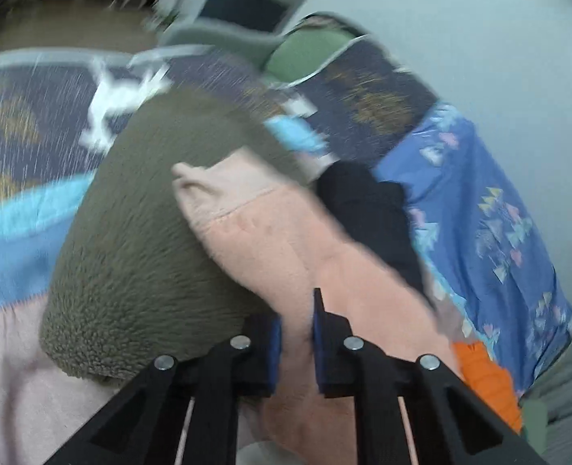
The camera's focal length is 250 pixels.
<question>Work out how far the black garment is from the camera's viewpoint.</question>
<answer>23.4 centimeters</answer>
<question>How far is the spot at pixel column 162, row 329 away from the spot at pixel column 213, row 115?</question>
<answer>21.8 centimeters</answer>
